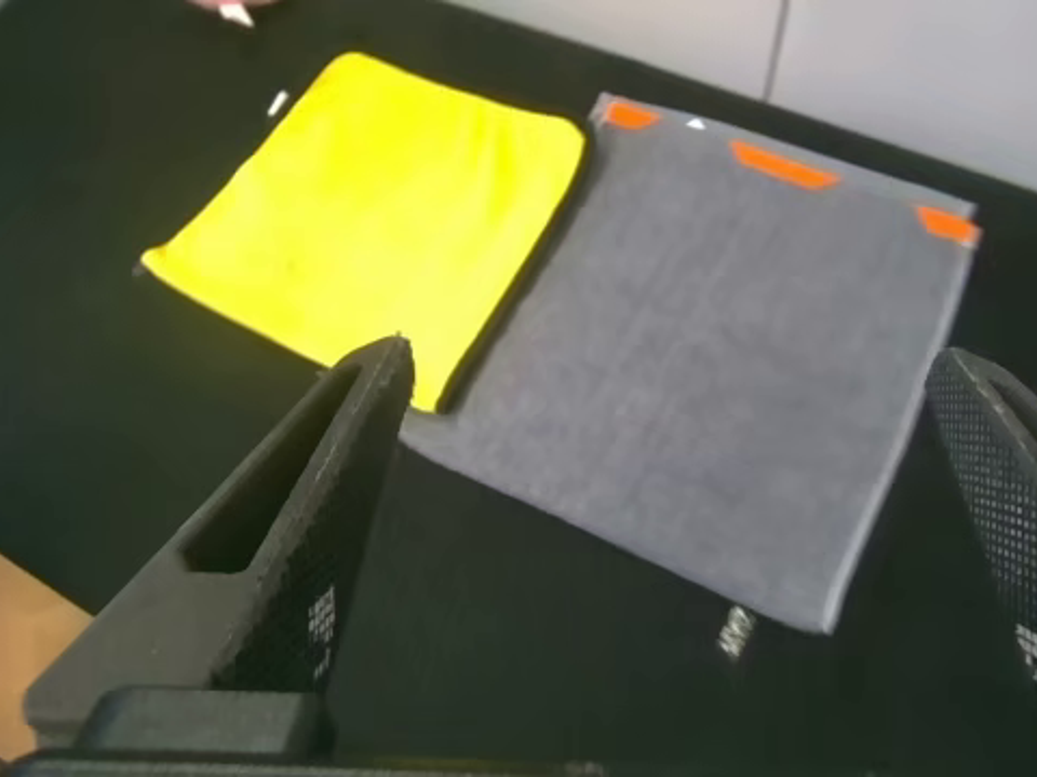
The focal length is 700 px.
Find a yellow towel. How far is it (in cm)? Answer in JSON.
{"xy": [364, 238], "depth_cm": 57.1}
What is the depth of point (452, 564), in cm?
46.4
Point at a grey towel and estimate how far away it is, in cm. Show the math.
Location: (690, 409)
Edges: (536, 280), (910, 427)
Apparent span = √((910 − 536)² + (427 − 280)²) = 402 px
Physical span ≈ 29.3 cm
Distance = focal length × physical span / apparent span = 700 × 29.3 / 402 = 51.0 cm
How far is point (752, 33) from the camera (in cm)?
57.3
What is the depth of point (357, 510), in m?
0.100
